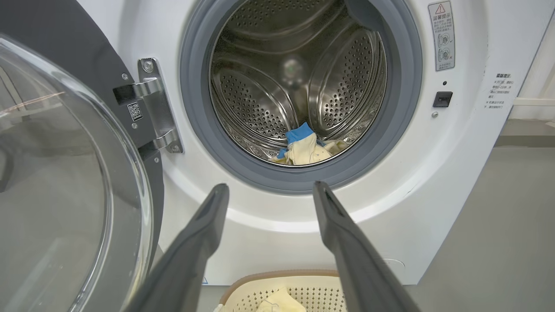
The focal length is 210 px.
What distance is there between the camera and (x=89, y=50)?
0.21m

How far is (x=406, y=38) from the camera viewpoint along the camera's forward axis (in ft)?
0.84

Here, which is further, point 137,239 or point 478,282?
point 478,282

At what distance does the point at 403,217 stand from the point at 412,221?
2.3 centimetres

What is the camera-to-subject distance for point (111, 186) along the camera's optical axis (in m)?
0.22

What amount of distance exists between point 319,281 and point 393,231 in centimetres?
17.5

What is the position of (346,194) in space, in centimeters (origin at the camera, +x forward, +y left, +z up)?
(38.5, -12.7, -8.0)

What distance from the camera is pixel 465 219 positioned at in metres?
0.65

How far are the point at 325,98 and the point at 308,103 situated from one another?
0.184 ft

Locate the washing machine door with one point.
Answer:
(65, 173)

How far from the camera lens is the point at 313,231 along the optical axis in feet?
1.34

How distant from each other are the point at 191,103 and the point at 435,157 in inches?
15.11

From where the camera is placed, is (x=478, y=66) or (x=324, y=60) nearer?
(x=478, y=66)

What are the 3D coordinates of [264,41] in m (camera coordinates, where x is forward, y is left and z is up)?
(0.576, 0.032, 0.294)

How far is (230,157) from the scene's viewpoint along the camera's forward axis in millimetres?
359

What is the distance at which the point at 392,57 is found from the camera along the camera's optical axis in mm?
292

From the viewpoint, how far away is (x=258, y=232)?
1.363ft
